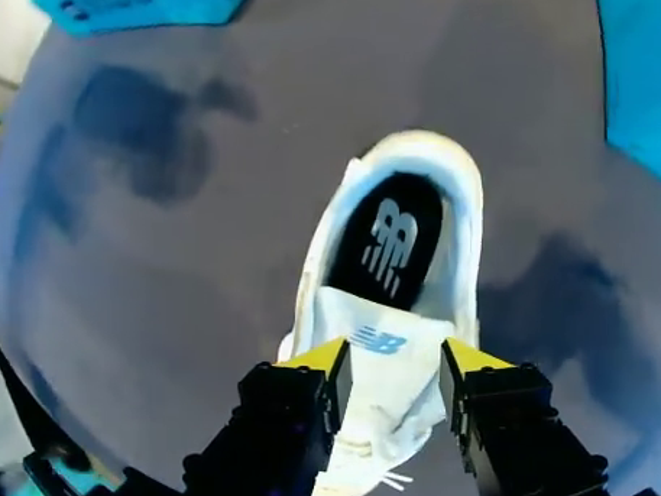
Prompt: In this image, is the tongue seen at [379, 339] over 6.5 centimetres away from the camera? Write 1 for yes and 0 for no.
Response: 1

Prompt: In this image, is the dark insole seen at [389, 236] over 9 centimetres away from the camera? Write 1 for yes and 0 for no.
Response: 1

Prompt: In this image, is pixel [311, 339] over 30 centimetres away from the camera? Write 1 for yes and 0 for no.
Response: 0

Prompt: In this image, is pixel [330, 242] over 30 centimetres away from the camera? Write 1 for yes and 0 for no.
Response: 0

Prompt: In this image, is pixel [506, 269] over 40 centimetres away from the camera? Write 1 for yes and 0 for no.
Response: 0

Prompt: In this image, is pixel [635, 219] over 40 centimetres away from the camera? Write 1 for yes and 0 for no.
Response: 0

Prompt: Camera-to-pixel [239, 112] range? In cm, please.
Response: 23.8

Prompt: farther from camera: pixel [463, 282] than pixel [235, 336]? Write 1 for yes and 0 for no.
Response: 0

